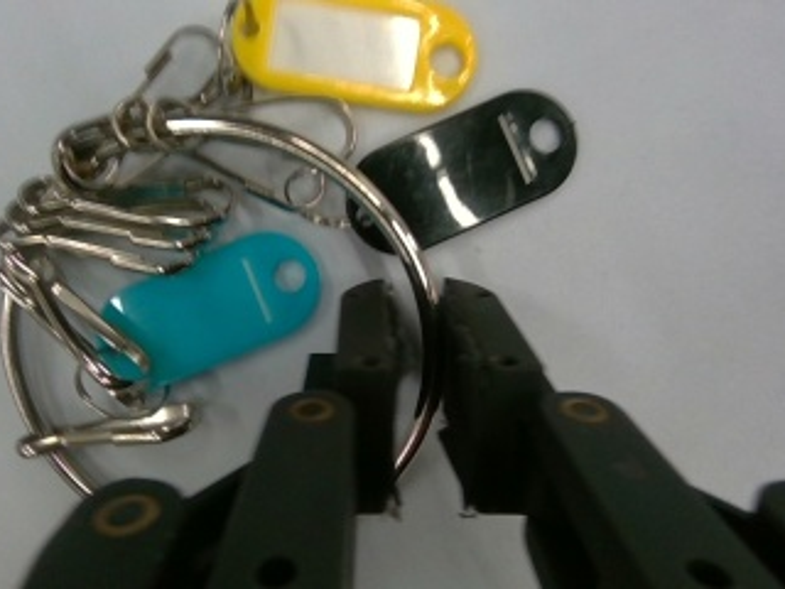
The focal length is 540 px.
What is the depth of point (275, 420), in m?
0.064
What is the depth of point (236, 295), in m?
0.107
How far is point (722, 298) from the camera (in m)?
0.110
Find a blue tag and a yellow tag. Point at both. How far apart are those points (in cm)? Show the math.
Blue tag: pixel (212, 312), depth ≈ 10.7 cm
Yellow tag: pixel (369, 52), depth ≈ 10.4 cm
Gap in the image plane ≈ 6.0 cm
Depth gap = 10.7 - 10.4 = 0.3 cm
Total distance = √(gap in the image plane² + depth gap²) = √(6.0² + 0.3²) = 6.0 cm
